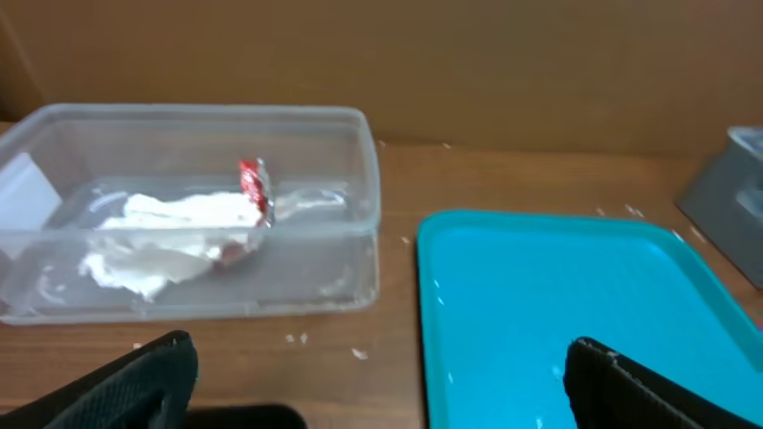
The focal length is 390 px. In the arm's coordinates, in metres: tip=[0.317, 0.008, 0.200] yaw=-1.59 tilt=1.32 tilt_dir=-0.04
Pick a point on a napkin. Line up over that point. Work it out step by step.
Napkin: at (161, 238)
Spot straight below the gripper: below the image
Offset right in the image ≈ -0.153 m
Offset up in the image ≈ 0.149 m
Image right, in the arm's axes = (cos(yaw), sin(yaw)) = (cos(-1.59), sin(-1.59)) = (-0.019, -1.000)
Image up, in the arm's axes = (-sin(yaw), cos(yaw)) = (1.000, -0.019)
Move = offset right × image right + offset up × image up = -0.153 × (-0.019, -1.000) + 0.149 × (1.000, -0.019) = (0.152, 0.150) m
Target = tip + move = (0.317, 0.008) + (0.152, 0.150) = (0.469, 0.158) m
Distance to move = √(0.152² + 0.150²) = 0.214 m
Lined up before moving (within 0.02 m)? 0.214 ≥ 0.02, so no
